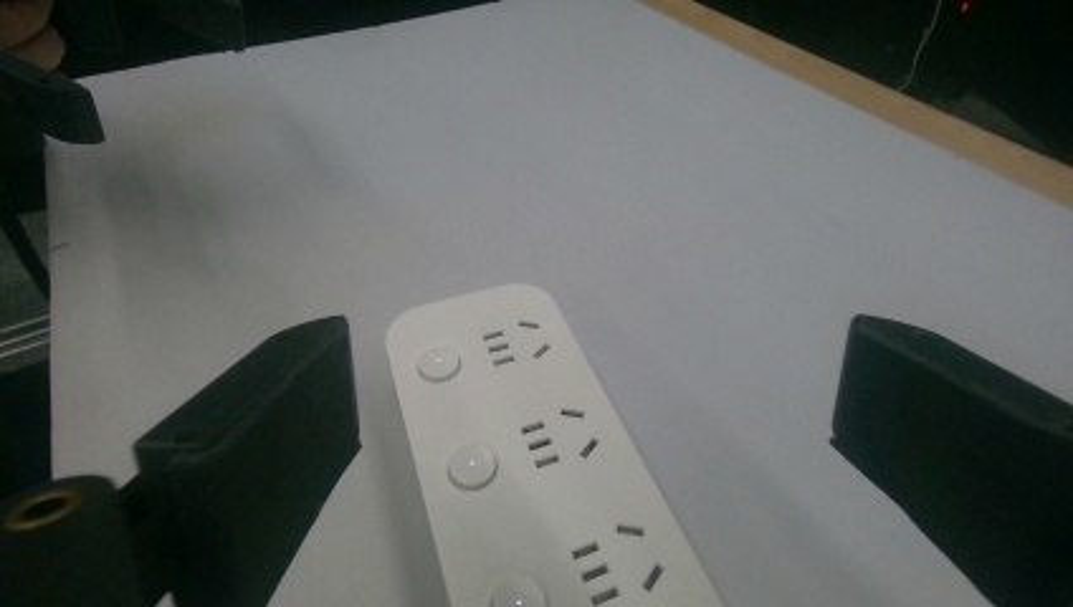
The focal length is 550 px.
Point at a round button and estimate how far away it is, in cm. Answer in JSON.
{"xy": [471, 466], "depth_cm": 16.9}
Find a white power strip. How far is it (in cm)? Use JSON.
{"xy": [558, 532], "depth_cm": 15.8}
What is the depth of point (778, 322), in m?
0.258
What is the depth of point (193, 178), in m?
0.326
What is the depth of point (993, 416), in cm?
6.9
